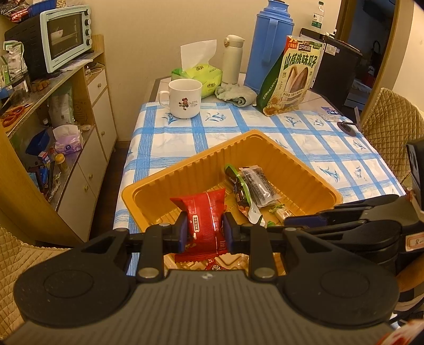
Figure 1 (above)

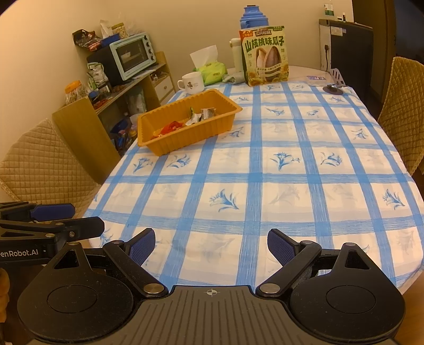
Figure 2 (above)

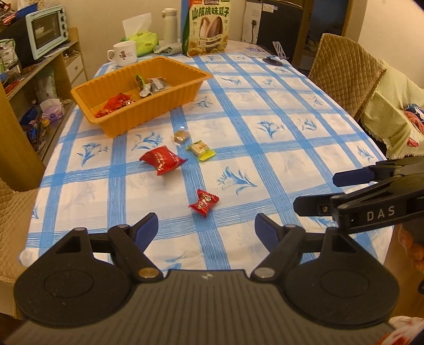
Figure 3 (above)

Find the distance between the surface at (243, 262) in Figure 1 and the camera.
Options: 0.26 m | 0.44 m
0.26 m
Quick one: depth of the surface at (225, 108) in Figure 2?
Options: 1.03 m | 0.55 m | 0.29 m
0.55 m
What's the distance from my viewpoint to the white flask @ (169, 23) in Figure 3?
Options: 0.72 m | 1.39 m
0.72 m
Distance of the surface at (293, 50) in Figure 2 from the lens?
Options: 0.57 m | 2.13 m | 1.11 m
1.11 m
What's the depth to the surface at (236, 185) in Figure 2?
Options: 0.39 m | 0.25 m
0.39 m
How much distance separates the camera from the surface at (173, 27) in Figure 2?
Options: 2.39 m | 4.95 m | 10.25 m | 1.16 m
1.16 m
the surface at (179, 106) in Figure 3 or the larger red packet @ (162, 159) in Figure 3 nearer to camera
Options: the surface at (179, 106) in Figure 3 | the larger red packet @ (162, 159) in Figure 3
the larger red packet @ (162, 159) in Figure 3
